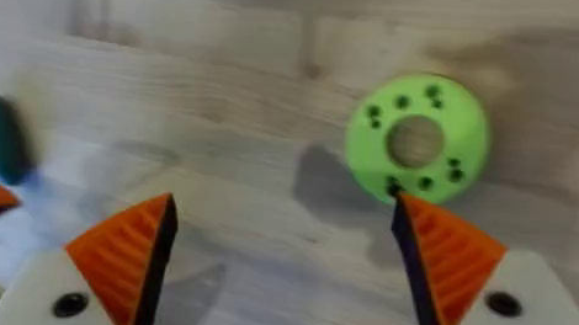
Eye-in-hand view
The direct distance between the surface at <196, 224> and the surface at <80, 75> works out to 17.5cm.
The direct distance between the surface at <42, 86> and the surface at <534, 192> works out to 42.6cm.
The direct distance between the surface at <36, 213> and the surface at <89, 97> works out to 13.9cm.
